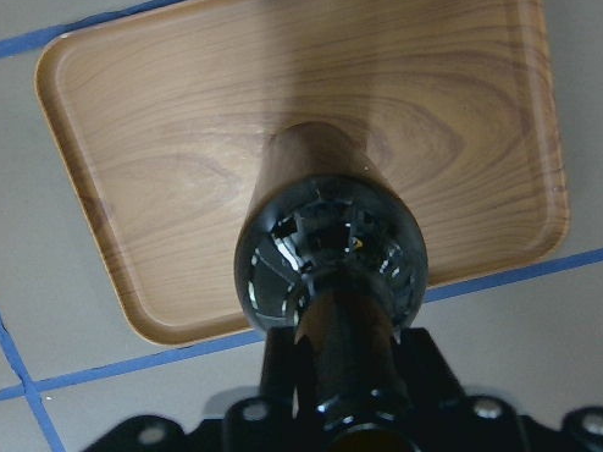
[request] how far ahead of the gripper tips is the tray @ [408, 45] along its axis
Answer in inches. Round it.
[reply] 8 in
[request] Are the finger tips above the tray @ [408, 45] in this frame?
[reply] No
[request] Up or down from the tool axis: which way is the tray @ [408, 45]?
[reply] Up
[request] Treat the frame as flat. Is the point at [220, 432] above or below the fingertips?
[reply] Below
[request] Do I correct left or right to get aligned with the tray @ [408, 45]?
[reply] Right
